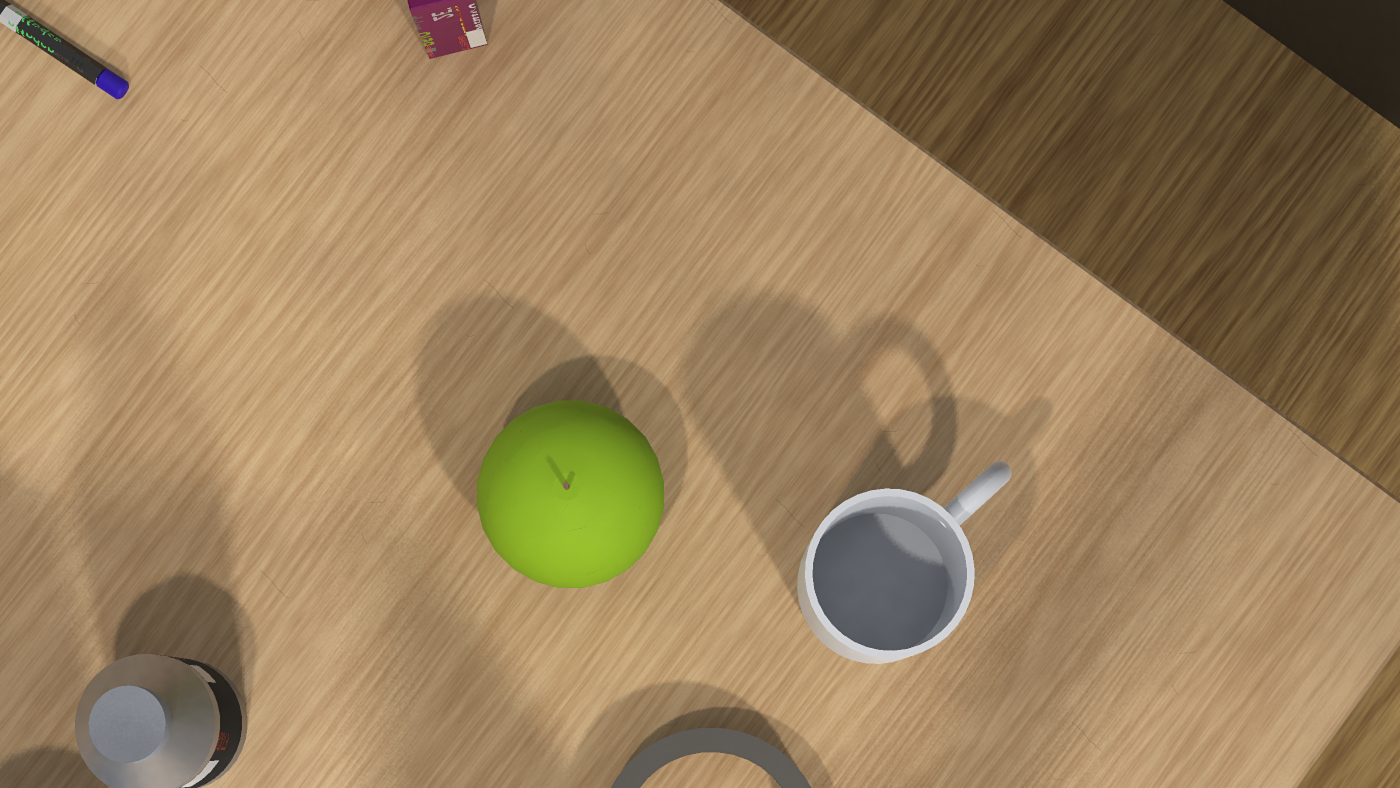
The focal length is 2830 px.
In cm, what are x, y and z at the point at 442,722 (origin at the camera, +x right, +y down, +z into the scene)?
(-11.1, 14.2, 122.0)

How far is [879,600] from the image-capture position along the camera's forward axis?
122.2 centimetres

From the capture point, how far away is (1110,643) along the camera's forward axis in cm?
122.4

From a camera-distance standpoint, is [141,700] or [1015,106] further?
[1015,106]

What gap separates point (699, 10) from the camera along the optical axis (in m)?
1.26

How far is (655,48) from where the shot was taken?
125.5 centimetres

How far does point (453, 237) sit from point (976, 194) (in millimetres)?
231

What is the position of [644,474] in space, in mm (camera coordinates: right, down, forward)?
(-23, 33, 1173)

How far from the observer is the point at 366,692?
1.22m

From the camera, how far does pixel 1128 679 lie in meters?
1.22

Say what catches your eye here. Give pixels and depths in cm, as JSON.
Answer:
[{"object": "mug", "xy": [892, 570], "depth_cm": 122.4}]

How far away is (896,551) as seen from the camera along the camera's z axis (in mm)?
1225

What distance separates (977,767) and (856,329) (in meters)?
0.20

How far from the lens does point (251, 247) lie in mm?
1245

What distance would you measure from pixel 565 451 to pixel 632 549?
51 mm

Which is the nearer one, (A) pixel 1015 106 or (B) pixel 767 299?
(B) pixel 767 299

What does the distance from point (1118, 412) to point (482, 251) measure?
288 mm

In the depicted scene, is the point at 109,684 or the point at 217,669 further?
the point at 217,669
